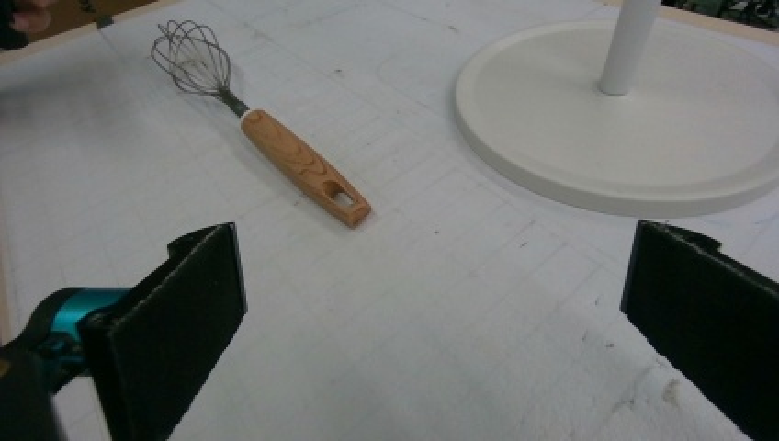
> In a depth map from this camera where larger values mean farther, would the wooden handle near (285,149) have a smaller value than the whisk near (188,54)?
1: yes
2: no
1
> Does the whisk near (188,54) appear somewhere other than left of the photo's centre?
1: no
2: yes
1
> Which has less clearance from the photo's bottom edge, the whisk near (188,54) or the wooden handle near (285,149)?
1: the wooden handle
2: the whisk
1
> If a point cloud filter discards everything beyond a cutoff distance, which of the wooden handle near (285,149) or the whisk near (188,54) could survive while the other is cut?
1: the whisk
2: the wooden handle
2
